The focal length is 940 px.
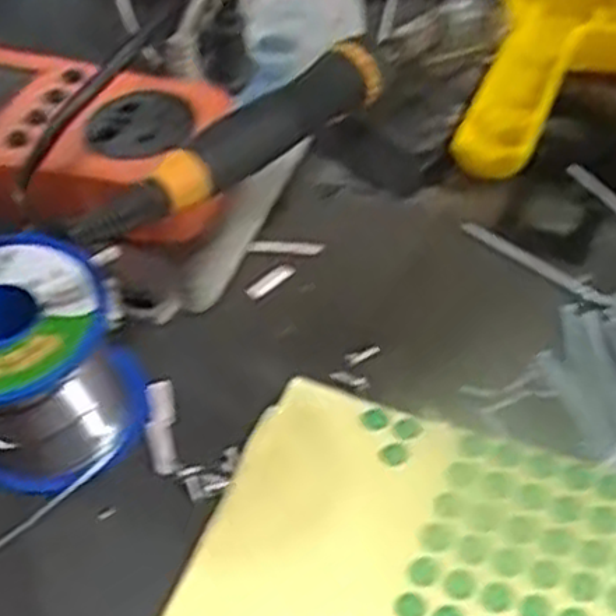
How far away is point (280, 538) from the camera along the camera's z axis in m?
0.304

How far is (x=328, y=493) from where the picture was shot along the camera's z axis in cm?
31.3

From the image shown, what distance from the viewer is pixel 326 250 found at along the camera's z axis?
0.402 metres

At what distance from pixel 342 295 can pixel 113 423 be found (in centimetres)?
10.5

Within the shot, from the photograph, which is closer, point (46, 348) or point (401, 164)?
point (46, 348)

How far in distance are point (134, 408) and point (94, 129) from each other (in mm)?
104

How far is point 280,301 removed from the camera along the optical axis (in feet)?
1.269

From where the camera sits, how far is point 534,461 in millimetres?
309

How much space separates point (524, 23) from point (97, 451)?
0.323 metres

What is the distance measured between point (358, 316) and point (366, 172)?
8.6cm

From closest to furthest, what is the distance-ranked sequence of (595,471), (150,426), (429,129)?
(595,471), (150,426), (429,129)

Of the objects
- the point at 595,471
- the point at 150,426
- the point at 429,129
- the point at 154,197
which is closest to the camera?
the point at 154,197

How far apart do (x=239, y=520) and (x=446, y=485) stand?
7.0cm

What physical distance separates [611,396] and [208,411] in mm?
150

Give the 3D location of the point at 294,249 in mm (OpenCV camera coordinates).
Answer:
(-6, -25, 400)

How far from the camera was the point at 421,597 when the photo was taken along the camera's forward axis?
11.27 inches

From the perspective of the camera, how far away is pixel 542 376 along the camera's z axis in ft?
1.139

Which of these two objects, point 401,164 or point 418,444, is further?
point 401,164

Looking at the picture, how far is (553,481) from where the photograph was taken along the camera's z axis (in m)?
0.303

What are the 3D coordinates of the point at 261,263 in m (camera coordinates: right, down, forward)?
(-0.019, -0.019, 0.398)

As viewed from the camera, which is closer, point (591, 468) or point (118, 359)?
point (591, 468)

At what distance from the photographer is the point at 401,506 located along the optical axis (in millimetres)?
305

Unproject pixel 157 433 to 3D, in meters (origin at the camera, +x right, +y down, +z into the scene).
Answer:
(-0.054, 0.046, 0.341)
